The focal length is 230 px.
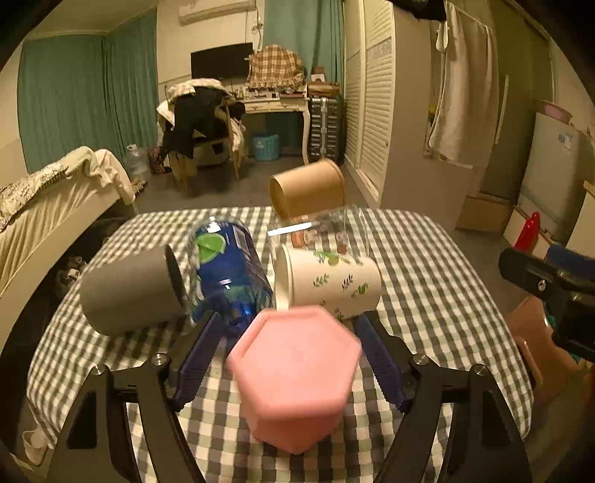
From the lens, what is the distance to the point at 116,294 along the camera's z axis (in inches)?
5.93

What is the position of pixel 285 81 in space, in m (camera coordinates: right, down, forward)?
(-0.039, -1.747, 1.829)

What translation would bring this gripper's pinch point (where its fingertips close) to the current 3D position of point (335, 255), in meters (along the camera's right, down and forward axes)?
(0.040, -0.034, 0.058)

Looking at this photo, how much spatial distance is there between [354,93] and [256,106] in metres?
0.920

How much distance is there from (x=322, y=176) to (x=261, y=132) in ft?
7.882

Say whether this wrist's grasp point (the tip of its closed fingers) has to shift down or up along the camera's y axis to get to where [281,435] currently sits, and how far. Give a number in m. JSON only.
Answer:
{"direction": "down", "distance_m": 0.044}

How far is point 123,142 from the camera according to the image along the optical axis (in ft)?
7.863

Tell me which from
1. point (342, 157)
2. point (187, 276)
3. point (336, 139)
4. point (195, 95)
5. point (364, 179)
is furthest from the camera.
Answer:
point (342, 157)

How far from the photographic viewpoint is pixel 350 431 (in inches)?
4.81

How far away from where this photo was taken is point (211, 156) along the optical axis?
209.8cm

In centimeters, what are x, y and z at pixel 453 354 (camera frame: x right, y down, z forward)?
(15.5, 9.4, 15.9)

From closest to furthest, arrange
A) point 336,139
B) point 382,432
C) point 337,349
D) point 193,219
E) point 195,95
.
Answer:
1. point 337,349
2. point 382,432
3. point 193,219
4. point 195,95
5. point 336,139

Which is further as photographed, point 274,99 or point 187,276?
point 274,99

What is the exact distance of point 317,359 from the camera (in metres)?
0.080

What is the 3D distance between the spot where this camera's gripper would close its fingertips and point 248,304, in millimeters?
43

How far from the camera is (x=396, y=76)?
2.445ft

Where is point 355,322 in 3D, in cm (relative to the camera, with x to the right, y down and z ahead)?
(6.2, 6.3, 20.0)

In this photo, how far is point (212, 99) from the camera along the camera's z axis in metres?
1.187

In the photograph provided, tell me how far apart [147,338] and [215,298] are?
0.103m

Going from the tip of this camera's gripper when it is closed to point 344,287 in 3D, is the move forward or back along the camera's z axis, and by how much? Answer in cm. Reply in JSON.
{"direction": "forward", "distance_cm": 3.8}

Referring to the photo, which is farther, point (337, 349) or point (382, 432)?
point (382, 432)

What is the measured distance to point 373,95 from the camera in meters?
1.236

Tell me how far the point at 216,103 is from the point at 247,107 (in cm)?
73.9

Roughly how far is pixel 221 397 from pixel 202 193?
1.812 meters

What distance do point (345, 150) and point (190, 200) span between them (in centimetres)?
160.8

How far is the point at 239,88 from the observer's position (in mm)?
1912
